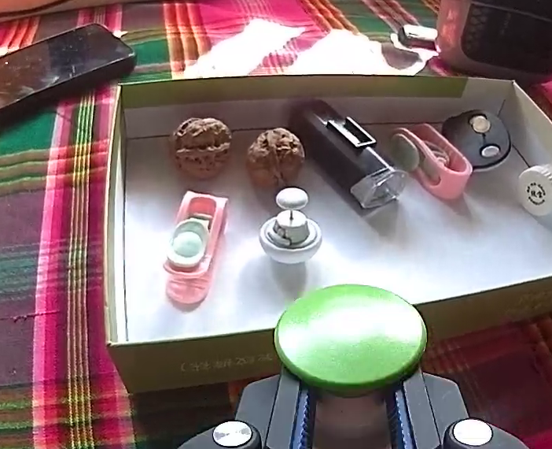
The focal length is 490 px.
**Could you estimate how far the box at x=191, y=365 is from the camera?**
That's 15.1 centimeters.

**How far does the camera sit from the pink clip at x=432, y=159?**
23.9 centimeters or so.

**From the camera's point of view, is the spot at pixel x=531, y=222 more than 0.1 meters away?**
Yes.

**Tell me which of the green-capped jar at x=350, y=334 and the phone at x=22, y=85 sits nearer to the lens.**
That's the green-capped jar.

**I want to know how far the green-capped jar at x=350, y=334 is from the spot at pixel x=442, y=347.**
Close to 10.2 centimeters.

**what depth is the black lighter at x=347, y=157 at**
Somewhere near 22.8 centimeters.

